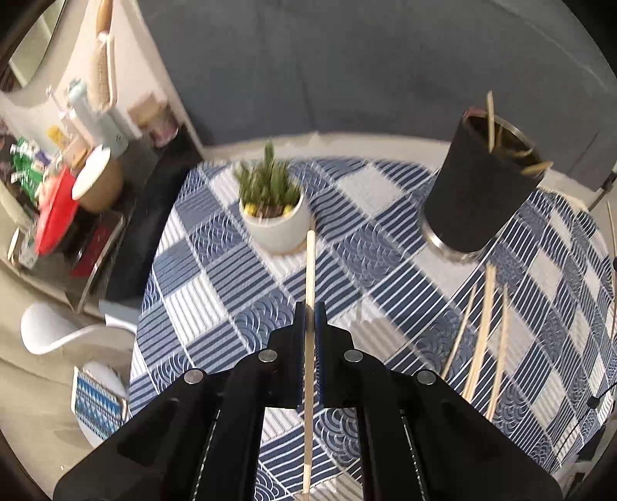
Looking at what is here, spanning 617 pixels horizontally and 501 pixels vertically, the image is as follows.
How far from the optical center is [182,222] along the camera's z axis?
0.339 meters

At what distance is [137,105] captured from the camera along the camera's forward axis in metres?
0.268

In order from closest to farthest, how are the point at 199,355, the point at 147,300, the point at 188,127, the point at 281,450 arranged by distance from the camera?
the point at 281,450 < the point at 199,355 < the point at 147,300 < the point at 188,127

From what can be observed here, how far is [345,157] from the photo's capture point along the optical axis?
1.199ft

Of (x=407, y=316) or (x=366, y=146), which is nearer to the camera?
(x=407, y=316)

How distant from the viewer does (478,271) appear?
0.261 m

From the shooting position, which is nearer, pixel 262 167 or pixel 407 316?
pixel 262 167

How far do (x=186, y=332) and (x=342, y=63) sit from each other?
43.0 cm

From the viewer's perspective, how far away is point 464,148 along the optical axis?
0.173m

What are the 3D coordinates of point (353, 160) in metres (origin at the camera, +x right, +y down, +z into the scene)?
(0.075, -0.148, 0.362)

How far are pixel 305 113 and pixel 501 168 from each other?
1.050 feet

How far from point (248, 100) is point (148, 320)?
381 mm

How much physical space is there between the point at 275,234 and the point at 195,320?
0.496ft

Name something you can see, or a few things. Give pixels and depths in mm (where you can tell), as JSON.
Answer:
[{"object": "black cup", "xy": [478, 185], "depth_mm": 177}, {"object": "cluttered shelf", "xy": [58, 185]}, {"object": "chopstick", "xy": [309, 266], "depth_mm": 135}, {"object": "white chair", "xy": [58, 332]}, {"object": "grey sofa", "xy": [347, 69], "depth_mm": 275}, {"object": "round bench", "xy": [201, 266], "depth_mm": 300}]

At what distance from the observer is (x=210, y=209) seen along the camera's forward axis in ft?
1.130

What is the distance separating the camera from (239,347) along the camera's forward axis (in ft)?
0.815

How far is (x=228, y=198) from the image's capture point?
0.350 m

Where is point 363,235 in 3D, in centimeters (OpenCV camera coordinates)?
(7.2, -2.0, 30.0)
